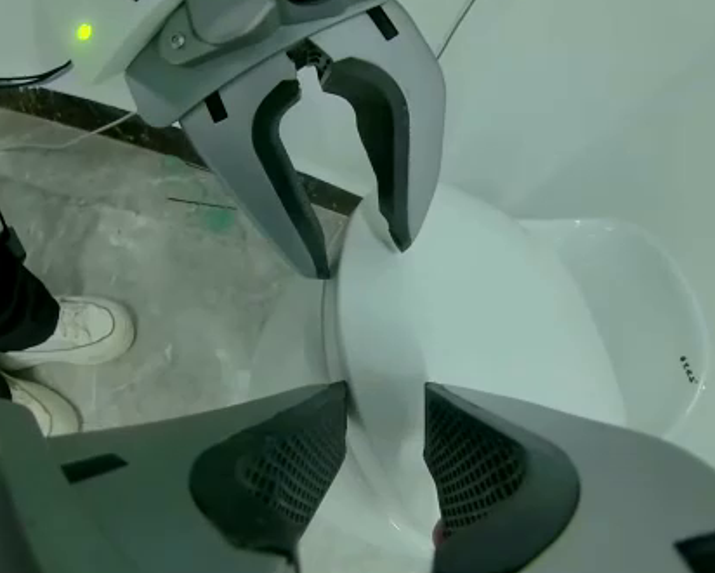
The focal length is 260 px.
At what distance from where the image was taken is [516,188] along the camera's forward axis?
78.0cm

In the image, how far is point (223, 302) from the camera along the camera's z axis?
1.734ft

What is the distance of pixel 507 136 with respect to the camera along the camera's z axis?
0.593 metres

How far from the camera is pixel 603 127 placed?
527 millimetres

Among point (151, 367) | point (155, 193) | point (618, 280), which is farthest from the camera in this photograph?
point (155, 193)

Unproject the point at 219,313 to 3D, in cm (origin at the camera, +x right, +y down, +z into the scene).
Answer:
(-28.4, 5.9, 51.9)

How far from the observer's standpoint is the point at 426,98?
8.7 centimetres

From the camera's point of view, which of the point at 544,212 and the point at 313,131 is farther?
the point at 544,212

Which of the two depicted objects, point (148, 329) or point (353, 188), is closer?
point (148, 329)

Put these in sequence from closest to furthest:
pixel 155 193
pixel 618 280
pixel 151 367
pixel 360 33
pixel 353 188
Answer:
1. pixel 360 33
2. pixel 618 280
3. pixel 151 367
4. pixel 155 193
5. pixel 353 188

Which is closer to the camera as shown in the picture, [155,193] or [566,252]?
[566,252]

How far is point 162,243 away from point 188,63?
1.810 feet

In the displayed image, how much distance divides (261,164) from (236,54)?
0.125 ft

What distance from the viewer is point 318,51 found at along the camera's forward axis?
72 millimetres

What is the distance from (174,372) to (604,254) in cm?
80.8

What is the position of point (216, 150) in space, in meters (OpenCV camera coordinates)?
(-0.051, -0.046, 0.080)

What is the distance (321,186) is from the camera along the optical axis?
28.12 inches

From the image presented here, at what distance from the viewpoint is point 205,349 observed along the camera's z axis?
48.2cm

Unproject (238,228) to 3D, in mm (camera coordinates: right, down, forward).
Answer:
(-285, -133, 595)

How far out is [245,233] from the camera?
602 millimetres

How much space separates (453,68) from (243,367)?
78.0cm

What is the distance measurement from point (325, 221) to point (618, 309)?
0.724 meters

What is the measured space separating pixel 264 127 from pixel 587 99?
2.912 ft
